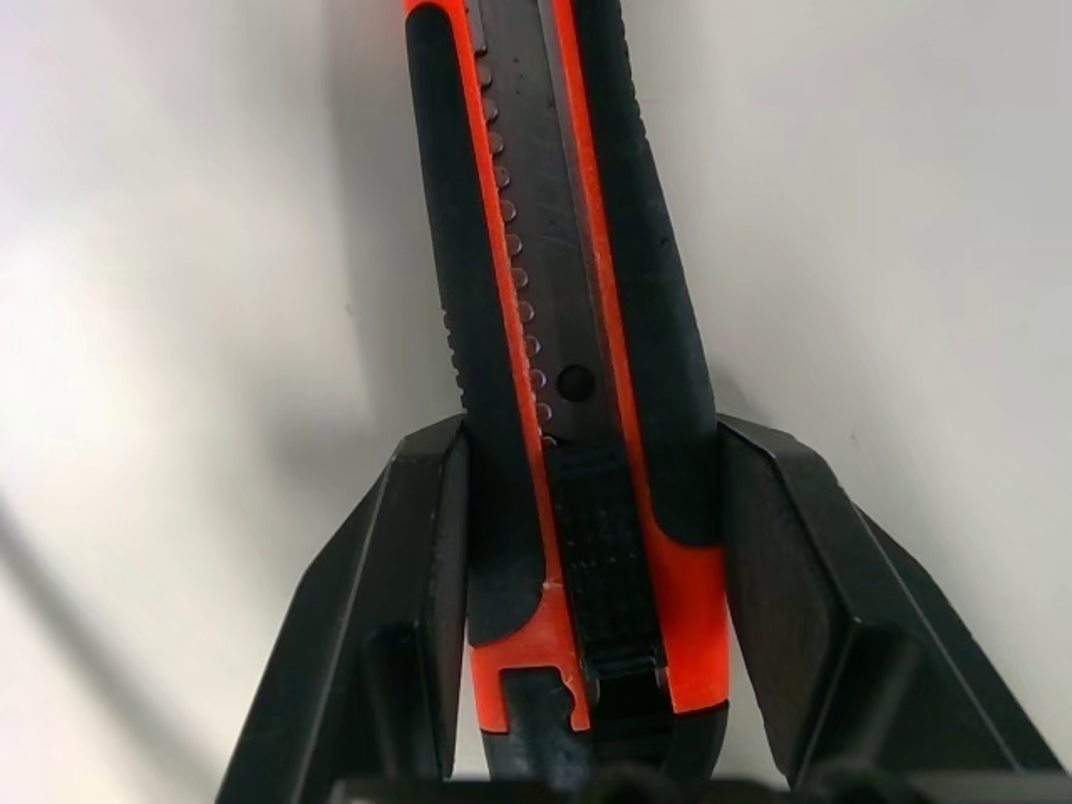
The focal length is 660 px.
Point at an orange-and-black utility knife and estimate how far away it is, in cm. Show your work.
Location: (597, 615)
Edges: (462, 398), (707, 373)
Size in pixels = sqrt((707 - 462)^2 + (398 - 373)^2) = 246 px
Actual size ≈ 3.3 cm
Distance from the camera = focal length * actual size / size in pixels = 660 * 3.3 / 246 = 8.9 cm
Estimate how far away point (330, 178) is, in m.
0.096
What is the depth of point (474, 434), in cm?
8.9
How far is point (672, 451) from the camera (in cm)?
8.8
